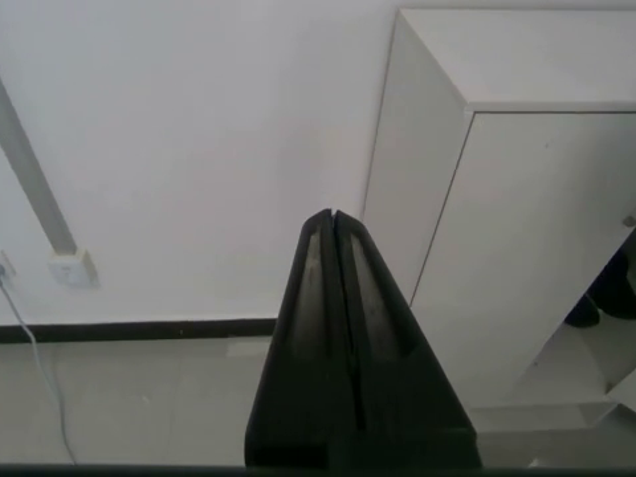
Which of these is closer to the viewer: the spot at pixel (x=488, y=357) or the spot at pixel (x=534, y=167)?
spot at pixel (x=534, y=167)
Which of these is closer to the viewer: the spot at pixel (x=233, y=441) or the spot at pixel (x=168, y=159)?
spot at pixel (x=168, y=159)
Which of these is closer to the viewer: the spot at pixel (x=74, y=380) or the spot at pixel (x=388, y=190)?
spot at pixel (x=388, y=190)
